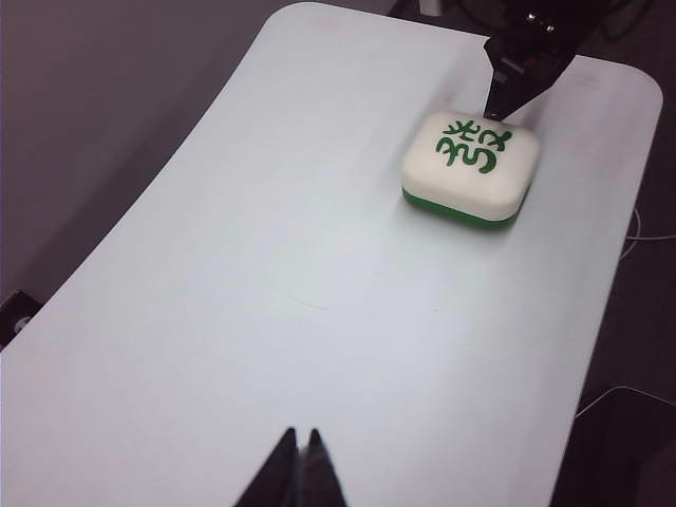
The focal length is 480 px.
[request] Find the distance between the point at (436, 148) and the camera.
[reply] approximately 42 cm
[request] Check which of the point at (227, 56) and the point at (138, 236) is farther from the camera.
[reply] the point at (227, 56)
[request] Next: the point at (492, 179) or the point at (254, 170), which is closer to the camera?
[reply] the point at (492, 179)
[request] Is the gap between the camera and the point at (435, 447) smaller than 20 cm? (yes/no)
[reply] no
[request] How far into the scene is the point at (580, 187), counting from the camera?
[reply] approximately 43 cm
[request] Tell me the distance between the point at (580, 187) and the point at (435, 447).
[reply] approximately 26 cm
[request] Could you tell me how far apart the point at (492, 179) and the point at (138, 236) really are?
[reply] approximately 33 cm
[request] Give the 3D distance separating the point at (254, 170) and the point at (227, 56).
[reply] approximately 64 cm
